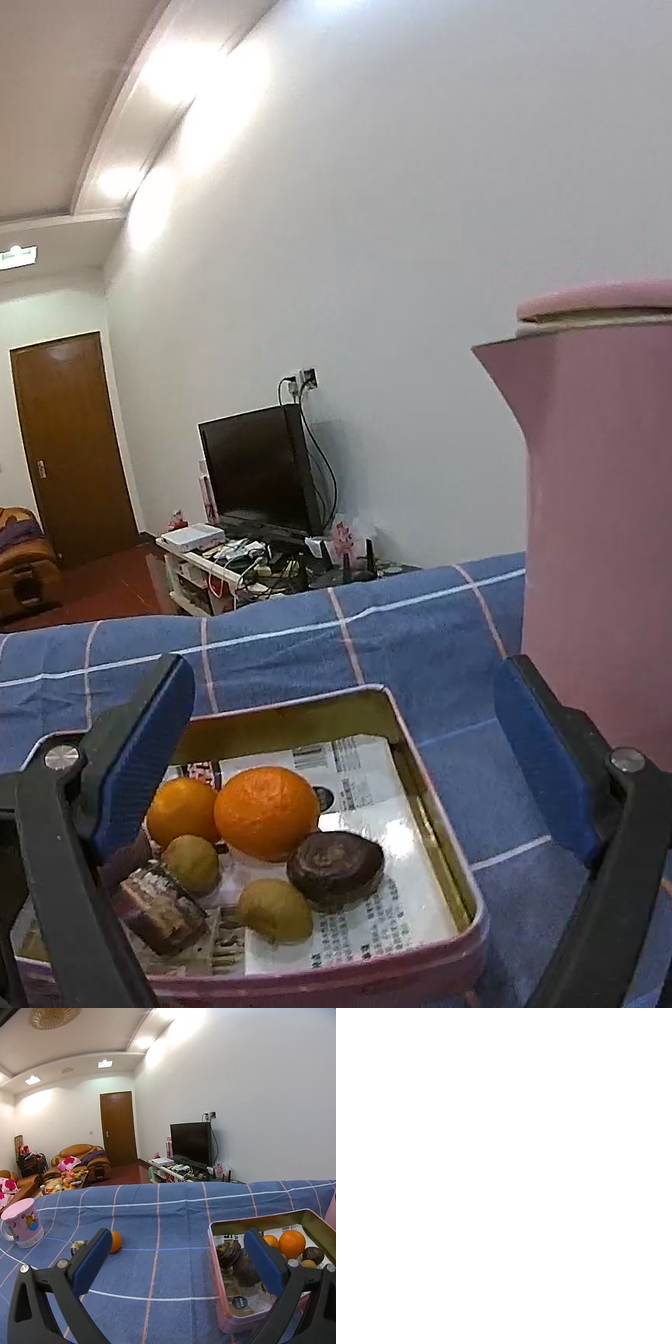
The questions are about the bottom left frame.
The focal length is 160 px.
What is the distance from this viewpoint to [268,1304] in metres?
0.107

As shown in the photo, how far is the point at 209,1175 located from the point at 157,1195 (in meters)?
1.243

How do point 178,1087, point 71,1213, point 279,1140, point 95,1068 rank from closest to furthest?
point 71,1213, point 279,1140, point 178,1087, point 95,1068

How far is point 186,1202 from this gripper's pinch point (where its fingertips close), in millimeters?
161

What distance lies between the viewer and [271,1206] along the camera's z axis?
0.826ft

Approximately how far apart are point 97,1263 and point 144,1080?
394.8cm

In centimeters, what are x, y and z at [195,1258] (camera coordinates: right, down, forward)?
(4.0, 12.2, 20.8)

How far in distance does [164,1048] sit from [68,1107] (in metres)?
2.839

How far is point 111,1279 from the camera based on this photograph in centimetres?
17.6

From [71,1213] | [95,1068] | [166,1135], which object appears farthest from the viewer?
[95,1068]

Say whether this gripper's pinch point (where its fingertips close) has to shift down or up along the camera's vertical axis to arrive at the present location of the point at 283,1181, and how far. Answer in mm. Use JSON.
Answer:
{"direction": "up", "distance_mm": 33}

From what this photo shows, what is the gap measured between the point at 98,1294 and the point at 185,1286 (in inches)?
4.59

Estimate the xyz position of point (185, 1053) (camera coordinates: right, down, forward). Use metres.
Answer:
(0.204, -1.696, 1.689)

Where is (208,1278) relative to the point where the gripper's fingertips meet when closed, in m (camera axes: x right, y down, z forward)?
(0.044, 0.091, 0.042)

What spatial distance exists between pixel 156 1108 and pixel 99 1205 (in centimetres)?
286.6

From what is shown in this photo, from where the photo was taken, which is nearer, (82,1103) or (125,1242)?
(125,1242)

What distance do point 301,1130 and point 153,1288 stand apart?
3.814 feet

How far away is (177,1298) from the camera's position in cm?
14.6

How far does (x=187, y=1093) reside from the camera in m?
1.884

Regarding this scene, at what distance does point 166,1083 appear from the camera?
92.23 inches

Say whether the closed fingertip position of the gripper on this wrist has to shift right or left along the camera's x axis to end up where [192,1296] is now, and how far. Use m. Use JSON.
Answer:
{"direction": "right", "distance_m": 0.019}

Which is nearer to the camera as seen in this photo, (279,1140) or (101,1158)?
(279,1140)

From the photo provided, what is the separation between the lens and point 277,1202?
253 millimetres

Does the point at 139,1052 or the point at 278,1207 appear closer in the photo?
the point at 278,1207

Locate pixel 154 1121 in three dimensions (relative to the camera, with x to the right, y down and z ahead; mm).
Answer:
(-276, -1097, 3060)

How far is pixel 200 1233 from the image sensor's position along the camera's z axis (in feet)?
0.826

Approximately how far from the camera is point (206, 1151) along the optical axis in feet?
5.074
